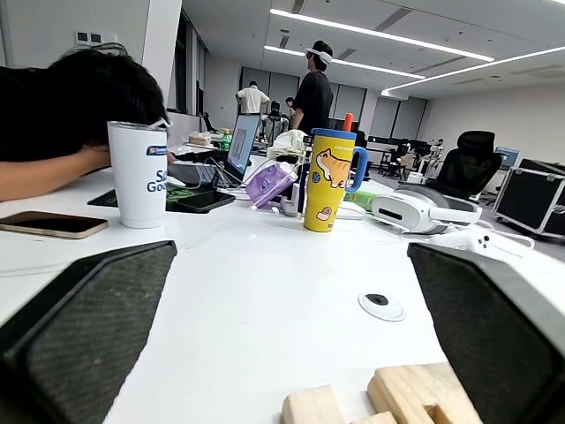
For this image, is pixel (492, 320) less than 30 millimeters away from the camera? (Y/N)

N

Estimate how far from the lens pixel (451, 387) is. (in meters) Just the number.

0.204

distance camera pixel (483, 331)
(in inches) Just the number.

2.4

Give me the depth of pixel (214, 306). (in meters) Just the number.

0.290

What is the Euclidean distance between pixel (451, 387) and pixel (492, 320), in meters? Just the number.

0.194

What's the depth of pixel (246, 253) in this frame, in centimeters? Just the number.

42.2

